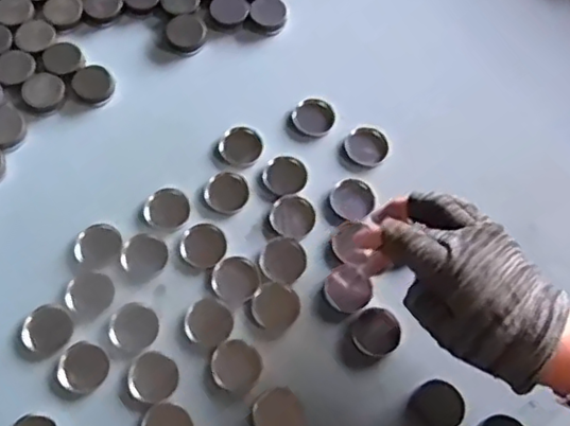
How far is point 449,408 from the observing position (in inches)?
17.92

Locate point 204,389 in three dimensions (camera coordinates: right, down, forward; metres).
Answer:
(-0.056, 0.119, 0.443)

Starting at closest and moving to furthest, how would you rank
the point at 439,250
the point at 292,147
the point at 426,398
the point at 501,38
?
1. the point at 439,250
2. the point at 426,398
3. the point at 292,147
4. the point at 501,38

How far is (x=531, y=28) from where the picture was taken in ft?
1.972

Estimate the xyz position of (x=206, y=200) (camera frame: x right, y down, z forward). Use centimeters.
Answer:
(-6.2, -1.0, 49.9)

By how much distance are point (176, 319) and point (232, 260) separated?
60 millimetres

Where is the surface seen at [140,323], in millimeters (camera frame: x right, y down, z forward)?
(-102, 77, 452)

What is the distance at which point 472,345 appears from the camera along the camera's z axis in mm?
401

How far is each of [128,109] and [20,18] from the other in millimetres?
128

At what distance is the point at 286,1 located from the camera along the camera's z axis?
0.573 meters

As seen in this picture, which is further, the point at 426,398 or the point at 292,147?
the point at 292,147

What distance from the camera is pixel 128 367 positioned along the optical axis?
446 millimetres

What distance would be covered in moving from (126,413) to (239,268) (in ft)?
0.416

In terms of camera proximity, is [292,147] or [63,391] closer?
[63,391]

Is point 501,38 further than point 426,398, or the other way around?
point 501,38

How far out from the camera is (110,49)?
0.540 metres

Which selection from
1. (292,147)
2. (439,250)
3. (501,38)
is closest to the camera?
(439,250)

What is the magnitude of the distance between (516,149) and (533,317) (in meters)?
0.239

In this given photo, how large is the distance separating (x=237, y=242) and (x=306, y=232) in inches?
2.09

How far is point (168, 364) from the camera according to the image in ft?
1.464

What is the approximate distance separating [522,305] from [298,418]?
0.164m

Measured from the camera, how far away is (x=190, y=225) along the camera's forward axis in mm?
490

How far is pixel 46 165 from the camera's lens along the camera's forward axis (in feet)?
1.599
